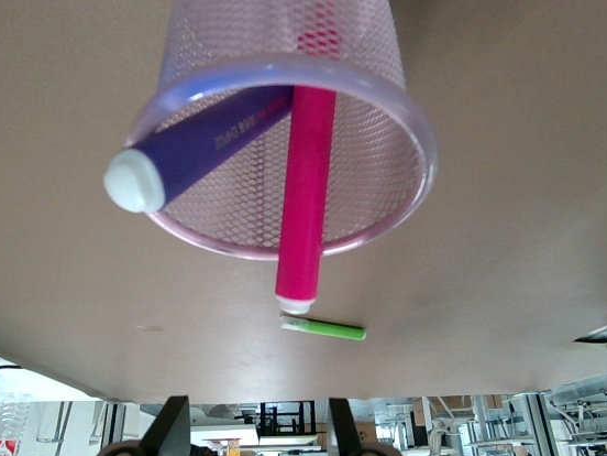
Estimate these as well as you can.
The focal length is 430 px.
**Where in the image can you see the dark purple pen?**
(210, 141)

